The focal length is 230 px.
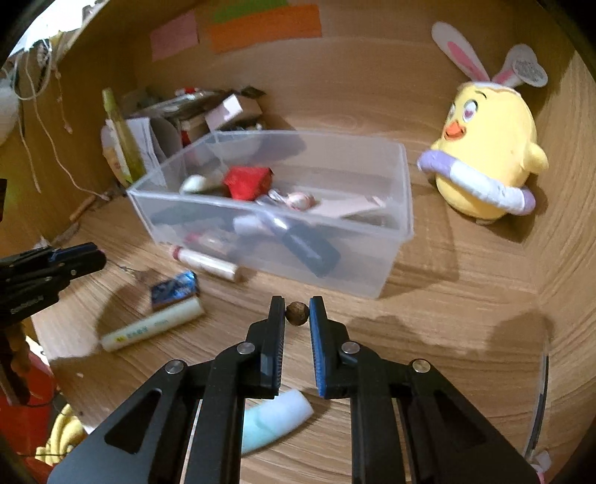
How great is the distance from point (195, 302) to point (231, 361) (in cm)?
11.8

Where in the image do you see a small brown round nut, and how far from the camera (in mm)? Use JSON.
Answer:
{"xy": [297, 314], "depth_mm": 118}

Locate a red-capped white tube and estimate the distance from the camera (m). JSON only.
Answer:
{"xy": [207, 262], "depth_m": 0.200}

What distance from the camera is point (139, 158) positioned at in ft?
1.108

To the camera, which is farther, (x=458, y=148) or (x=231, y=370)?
(x=458, y=148)

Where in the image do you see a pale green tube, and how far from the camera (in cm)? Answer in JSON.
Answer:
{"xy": [153, 325], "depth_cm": 15.5}

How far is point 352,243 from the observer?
13.9 centimetres

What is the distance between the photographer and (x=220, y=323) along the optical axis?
0.170m

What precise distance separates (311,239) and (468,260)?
17.6 centimetres

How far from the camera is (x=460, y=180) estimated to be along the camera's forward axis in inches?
6.82

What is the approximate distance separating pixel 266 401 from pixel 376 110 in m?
0.390

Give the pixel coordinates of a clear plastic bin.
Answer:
(404, 193)

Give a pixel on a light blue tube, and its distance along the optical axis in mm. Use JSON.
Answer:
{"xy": [274, 419], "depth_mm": 105}

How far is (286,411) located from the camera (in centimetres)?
10.8

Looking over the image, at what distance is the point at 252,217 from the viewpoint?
0.154 m

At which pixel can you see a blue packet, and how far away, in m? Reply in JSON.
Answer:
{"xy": [175, 290], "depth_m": 0.186}

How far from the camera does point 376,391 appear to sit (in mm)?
53

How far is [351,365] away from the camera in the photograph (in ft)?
0.229

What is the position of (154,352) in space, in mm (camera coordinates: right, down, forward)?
(-115, 86, 150)

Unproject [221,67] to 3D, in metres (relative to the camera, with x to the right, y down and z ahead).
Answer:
(-0.137, -0.339, 0.318)

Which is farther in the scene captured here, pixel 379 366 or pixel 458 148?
pixel 458 148

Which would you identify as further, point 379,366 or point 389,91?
point 389,91

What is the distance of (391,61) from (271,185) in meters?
0.267
